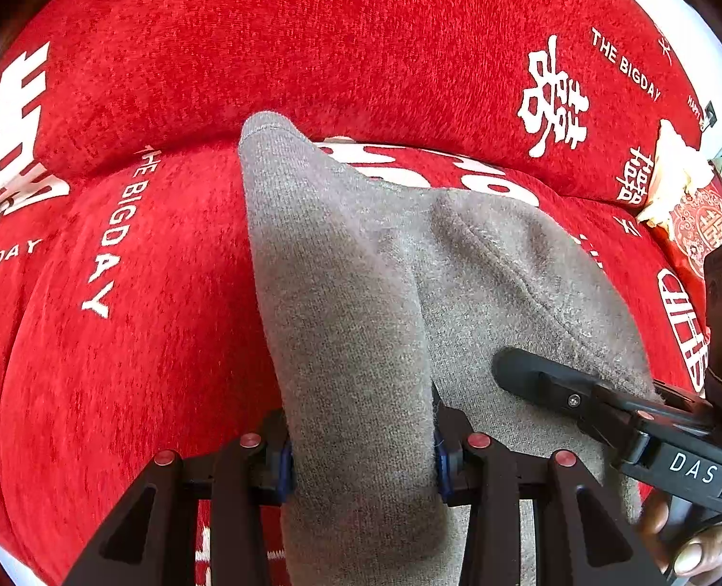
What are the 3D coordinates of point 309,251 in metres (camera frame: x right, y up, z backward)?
(-0.018, 0.014, -0.100)

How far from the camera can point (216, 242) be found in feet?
0.699

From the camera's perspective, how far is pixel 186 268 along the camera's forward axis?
19.4cm

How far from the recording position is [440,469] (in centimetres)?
6.9

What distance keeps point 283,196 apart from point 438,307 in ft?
0.277

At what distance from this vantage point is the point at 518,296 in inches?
5.21

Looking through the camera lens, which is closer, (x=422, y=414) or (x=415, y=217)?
(x=422, y=414)

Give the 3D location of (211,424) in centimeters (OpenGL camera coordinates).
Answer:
(-8.3, -7.1, -13.6)

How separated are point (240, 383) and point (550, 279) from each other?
182 millimetres

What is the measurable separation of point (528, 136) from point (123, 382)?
53.1 cm

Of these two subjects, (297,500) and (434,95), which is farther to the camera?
(434,95)

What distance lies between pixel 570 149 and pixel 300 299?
52.7 centimetres

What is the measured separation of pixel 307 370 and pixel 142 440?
13.5 centimetres

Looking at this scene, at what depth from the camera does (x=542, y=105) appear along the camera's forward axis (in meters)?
0.303

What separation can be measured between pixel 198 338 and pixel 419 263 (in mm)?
140

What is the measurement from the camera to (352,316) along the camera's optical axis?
8.9 cm

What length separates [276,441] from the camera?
74 mm

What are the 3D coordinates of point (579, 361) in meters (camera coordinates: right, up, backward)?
(0.103, -0.031, -0.109)

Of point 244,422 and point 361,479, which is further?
point 244,422

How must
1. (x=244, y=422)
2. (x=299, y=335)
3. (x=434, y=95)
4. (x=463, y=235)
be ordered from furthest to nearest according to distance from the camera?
1. (x=434, y=95)
2. (x=463, y=235)
3. (x=244, y=422)
4. (x=299, y=335)

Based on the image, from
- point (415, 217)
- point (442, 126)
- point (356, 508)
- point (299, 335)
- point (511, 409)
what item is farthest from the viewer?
point (442, 126)

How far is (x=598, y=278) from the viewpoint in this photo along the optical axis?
0.136 m

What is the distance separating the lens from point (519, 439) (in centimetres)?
10.3
